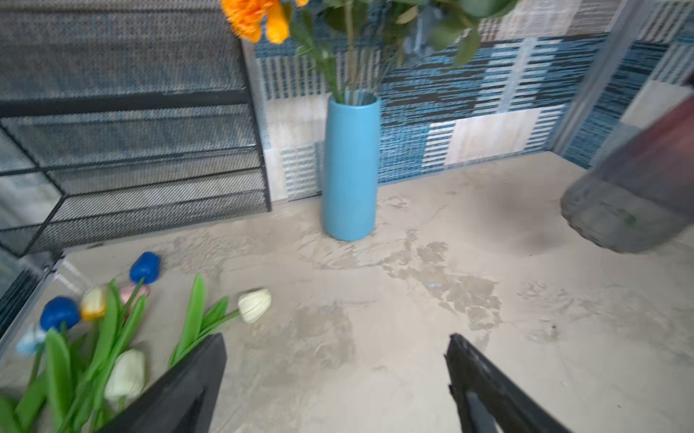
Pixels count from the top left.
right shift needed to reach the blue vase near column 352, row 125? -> Yes.
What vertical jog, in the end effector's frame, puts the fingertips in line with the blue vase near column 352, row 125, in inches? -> 1.5in up.
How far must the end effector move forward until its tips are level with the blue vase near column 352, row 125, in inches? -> 10.3in.
